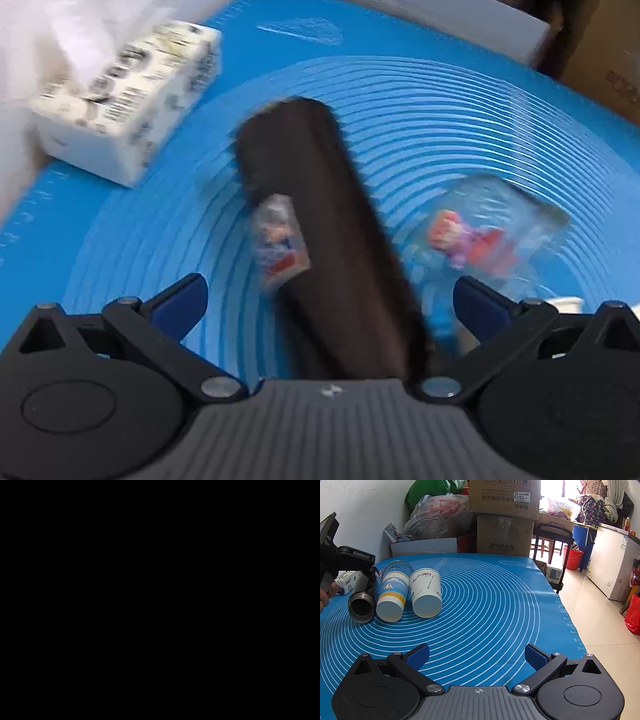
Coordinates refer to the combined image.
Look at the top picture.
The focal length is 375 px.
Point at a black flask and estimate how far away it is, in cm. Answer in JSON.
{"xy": [327, 232], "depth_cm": 14.8}
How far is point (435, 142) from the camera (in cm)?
28.4
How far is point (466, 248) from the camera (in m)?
0.155
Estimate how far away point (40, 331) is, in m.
0.068
